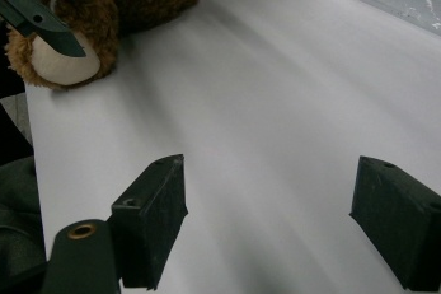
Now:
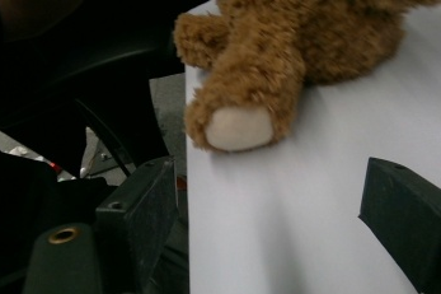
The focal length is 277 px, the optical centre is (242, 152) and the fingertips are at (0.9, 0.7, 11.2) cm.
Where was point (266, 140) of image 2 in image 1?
[97, 71]
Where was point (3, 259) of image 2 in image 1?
out of view
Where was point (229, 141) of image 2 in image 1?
[62, 74]
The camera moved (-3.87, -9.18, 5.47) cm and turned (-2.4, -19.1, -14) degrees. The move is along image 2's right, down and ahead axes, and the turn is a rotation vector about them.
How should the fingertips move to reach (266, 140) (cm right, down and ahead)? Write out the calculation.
Same point in image 1: (97, 71)
Lens distortion: small
Without the rotation = (97, 71) rotated by (2.4, 19.1, 14) degrees = (221, 47)
Shift in y = 47 - 140 = -93 px
Pixels from centre = 47 - 152 = -105 px
Depth = (focal length * move down - pixels from centre * move ahead) / shift = (277 * (-9.18) - (-105) * 5.47) / (-93) = (-2542.86 - (-574.35)) / (-93) = -1968.51 / (-93) = 21.2 cm
Right of the camera = (x - centre x) * depth / focal length = (266 - 242) * 21.2 / 277 = 1.8 cm
Down from the camera = (y - centre y) * depth / focal length = (140 - 152) * 21.2 / 277 = -0.9 cm
Offset = (right, down, depth) - fingertips = (1.8, -0.9, 21.2) - (0.9, 0.7, 11.2) = (0.9, -1.6, 10.0) cm
Would the fingertips close on that exact spot? no
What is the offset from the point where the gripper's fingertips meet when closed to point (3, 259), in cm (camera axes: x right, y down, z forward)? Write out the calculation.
Same point in image 1: out of view, so can't triangulate
Estimated depth: about 20.1 cm
Right of the camera: about -17.5 cm
Down from the camera: about 7.8 cm
Offset = (right, down, depth) - fingertips = (-17.5, 7.8, 20.1) - (0.9, 0.7, 11.2) = (-18.4, 7.1, 8.9) cm
Would the fingertips close on that exact spot? no
